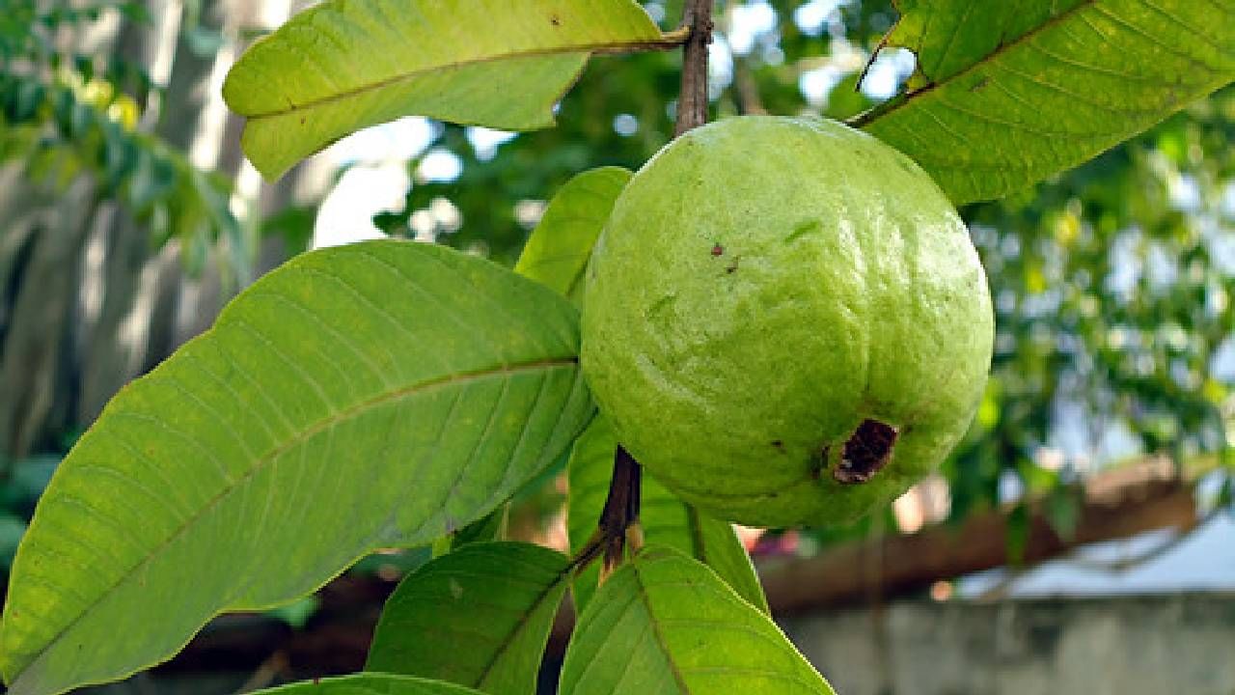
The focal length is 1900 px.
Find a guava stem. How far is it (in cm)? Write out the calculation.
Position in the image: (620, 507)
Edge pixels: (607, 575), (629, 452)
Size in the image = sqrt((629 - 607)^2 + (575 - 452)^2) = 125 px
True size: about 2.3 cm
Distance = focal length * true size / size in the image = 1900 * 2.3 / 125 = 35.0 cm
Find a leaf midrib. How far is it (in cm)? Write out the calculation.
Position in the image: (282, 450)
Edge pixels: (15, 678), (573, 356)
Size in the image = sqrt((573 - 15)^2 + (678 - 356)^2) = 644 px
True size: about 11.3 cm
Distance = focal length * true size / size in the image = 1900 * 11.3 / 644 = 33.3 cm
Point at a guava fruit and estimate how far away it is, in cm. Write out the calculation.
Position in the image: (784, 320)
Edge pixels: (655, 157), (914, 480)
Size in the image = sqrt((914 - 655)^2 + (480 - 157)^2) = 414 px
True size: about 6.8 cm
Distance = focal length * true size / size in the image = 1900 * 6.8 / 414 = 31.2 cm
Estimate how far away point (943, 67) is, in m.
0.353
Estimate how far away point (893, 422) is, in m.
0.315
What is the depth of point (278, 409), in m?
0.332
